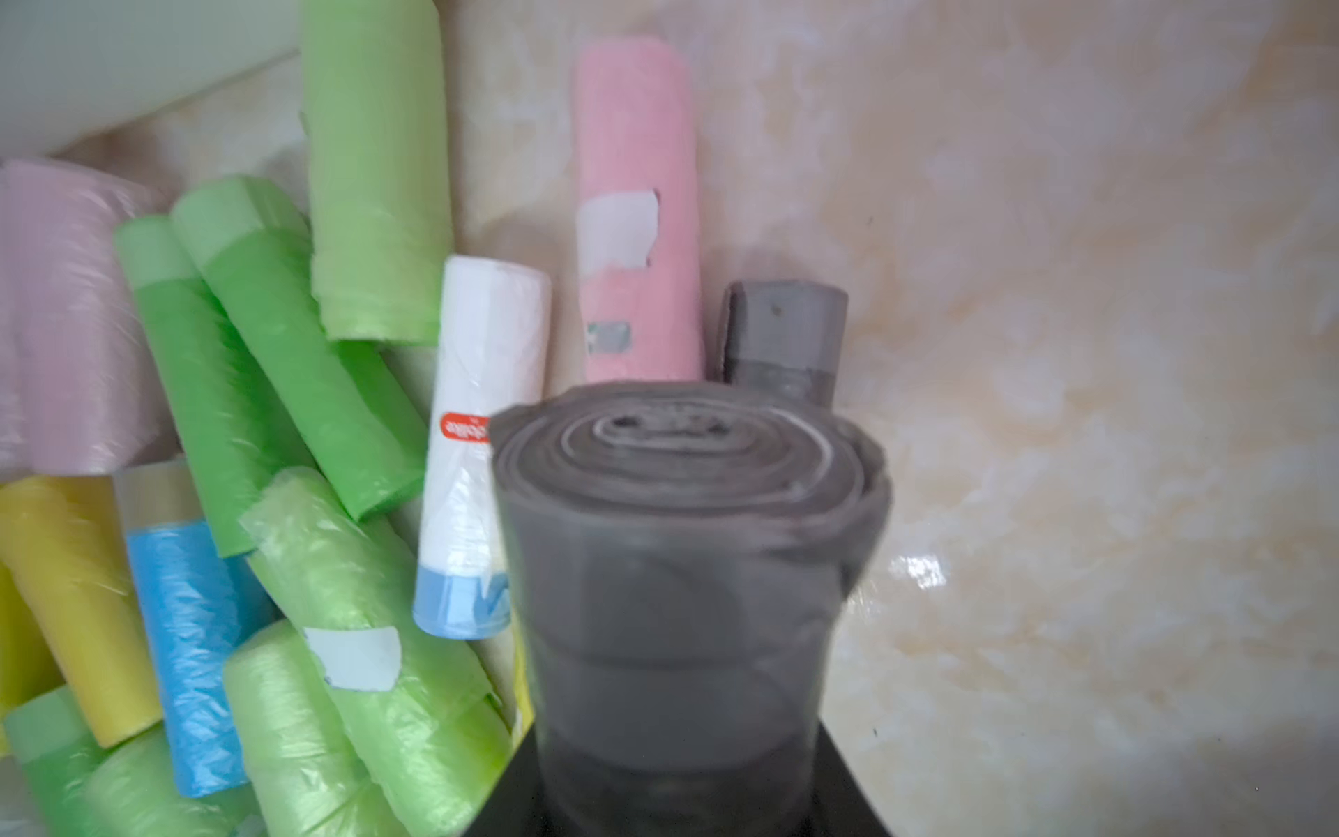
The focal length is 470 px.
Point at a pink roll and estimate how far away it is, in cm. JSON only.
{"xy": [630, 131], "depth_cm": 15.7}
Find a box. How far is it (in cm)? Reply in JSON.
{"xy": [107, 64], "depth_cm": 20.8}
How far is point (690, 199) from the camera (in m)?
0.169
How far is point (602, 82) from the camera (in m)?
0.158
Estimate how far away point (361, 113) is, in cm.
18.1
